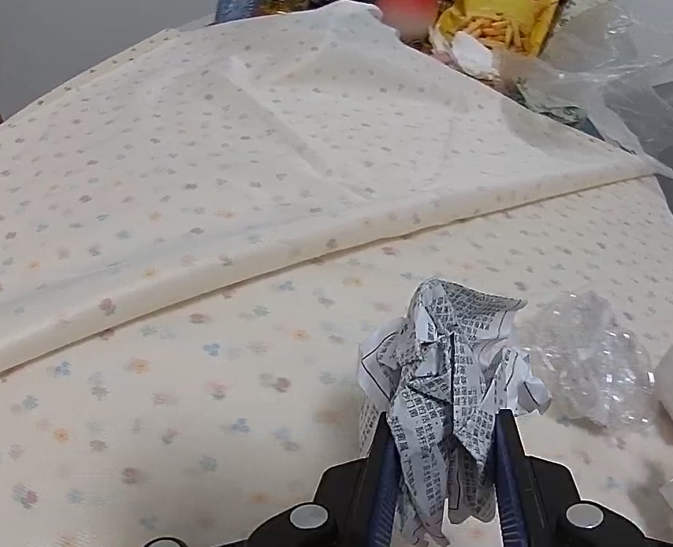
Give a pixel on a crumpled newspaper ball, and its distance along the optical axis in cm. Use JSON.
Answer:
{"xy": [451, 383], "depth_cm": 10.6}

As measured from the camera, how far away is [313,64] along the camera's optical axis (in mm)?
469

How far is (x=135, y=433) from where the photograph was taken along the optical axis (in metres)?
0.180

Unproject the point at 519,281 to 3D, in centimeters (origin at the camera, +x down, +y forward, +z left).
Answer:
(0.5, 30.0, -11.9)

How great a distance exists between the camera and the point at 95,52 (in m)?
1.074

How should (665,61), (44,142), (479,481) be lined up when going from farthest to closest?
(665,61), (44,142), (479,481)

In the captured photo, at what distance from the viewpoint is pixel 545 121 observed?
54.6 cm

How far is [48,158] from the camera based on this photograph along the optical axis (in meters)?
0.312

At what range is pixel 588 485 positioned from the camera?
19.1cm

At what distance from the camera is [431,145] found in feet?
1.400

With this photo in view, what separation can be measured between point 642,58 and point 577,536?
1.580 feet

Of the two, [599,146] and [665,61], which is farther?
[599,146]

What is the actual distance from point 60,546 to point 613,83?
0.548 meters

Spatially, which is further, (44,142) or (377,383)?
(44,142)

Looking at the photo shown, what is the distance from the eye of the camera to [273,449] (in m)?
0.187

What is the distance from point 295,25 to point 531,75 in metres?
0.261

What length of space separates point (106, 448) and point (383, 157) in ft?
0.990

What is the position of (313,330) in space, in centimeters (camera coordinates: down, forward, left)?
(2.8, 23.9, 1.2)
